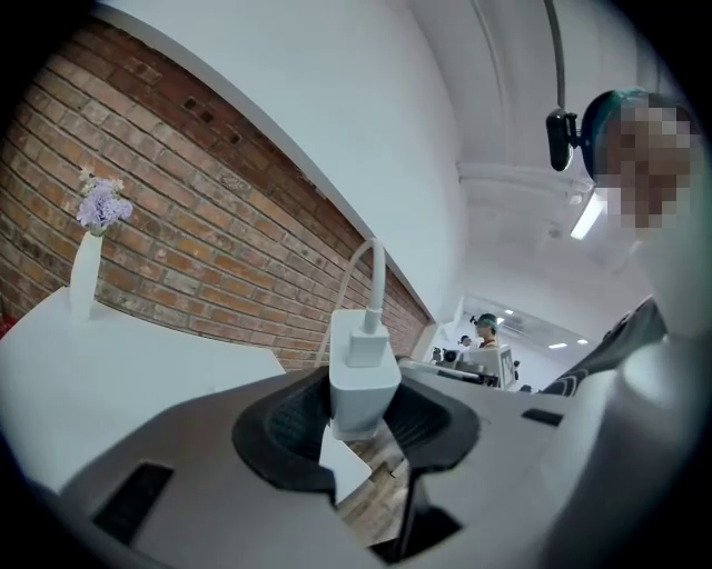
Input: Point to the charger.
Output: (363, 383)
